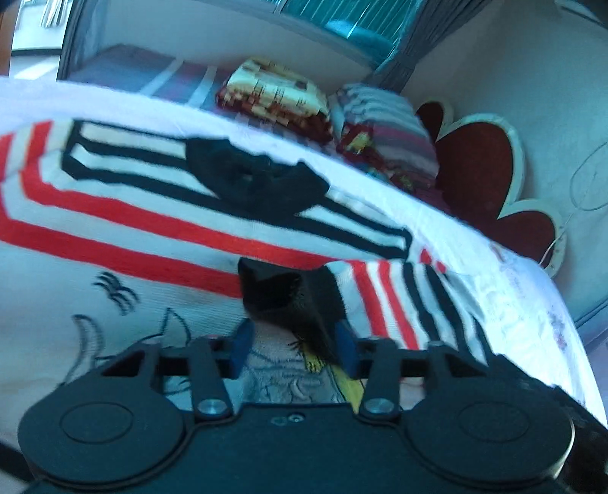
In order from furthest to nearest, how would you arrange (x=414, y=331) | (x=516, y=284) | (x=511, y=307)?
(x=516, y=284) > (x=511, y=307) > (x=414, y=331)

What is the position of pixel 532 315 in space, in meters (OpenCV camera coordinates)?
(0.519, 0.127, 0.458)

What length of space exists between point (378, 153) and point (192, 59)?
1147 millimetres

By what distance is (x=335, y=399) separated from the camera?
0.159m

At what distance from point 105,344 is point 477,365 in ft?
0.539

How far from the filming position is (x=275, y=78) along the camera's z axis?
1.093 meters

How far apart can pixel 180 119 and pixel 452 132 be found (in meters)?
1.638

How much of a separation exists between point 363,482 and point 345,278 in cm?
16.5

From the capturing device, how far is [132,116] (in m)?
0.232

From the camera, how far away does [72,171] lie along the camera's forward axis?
0.157 m

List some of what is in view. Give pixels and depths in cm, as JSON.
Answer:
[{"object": "striped pillow", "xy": [384, 129], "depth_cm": 115.5}, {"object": "small white sweater", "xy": [133, 212], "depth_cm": 17.0}, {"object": "red headboard", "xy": [478, 167], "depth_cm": 120.8}, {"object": "black collar", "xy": [250, 182], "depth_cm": 25.0}]

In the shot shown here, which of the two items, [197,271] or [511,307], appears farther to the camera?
[511,307]

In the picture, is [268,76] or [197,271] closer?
[197,271]

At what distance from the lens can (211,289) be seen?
0.171 meters

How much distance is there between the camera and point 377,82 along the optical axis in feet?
4.854

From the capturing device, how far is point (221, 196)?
22.3 cm

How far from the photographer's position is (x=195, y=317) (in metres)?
0.154

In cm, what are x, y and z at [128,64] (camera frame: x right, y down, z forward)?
(-78.2, -89.1, 88.3)
